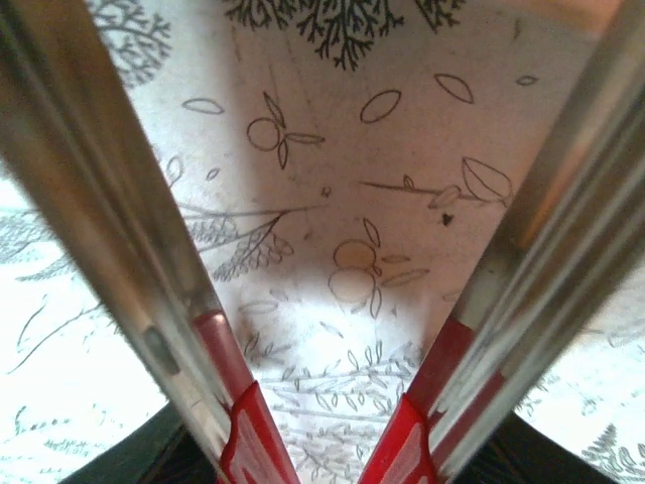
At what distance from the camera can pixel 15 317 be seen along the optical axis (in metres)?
0.091

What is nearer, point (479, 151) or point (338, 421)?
point (479, 151)

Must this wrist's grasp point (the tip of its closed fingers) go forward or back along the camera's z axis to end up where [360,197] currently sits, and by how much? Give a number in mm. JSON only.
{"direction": "back", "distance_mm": 23}

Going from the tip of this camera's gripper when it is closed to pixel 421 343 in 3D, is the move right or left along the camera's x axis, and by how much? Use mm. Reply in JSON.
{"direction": "right", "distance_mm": 22}

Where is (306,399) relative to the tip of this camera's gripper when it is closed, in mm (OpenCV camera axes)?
(-7, 10, 11)

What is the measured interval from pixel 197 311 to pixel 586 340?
0.090m

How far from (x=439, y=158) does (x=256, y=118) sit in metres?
0.032

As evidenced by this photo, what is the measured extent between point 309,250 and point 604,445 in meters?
0.113

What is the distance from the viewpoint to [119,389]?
0.348ft

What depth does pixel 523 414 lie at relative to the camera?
0.361 ft

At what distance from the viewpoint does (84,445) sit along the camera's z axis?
0.121 m

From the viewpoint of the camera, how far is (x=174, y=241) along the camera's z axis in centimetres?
7.5

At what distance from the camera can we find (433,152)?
0.068 metres

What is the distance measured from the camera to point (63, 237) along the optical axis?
0.247ft

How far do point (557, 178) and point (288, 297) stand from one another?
2.25 inches

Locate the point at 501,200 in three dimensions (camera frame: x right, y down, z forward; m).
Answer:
(0.033, -0.009, 0.073)

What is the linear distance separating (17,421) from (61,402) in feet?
0.063

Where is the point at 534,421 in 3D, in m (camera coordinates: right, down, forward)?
(0.061, 0.051, 0.112)

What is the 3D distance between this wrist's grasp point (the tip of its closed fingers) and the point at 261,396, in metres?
0.022

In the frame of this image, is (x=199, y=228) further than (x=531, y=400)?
No

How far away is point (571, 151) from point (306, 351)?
2.74 inches

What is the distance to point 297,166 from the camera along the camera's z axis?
70mm

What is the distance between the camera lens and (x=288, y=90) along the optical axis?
0.063 m

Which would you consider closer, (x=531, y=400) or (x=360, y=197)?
(x=360, y=197)

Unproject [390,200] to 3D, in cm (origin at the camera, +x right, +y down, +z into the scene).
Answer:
(1.2, -0.9, 7.4)
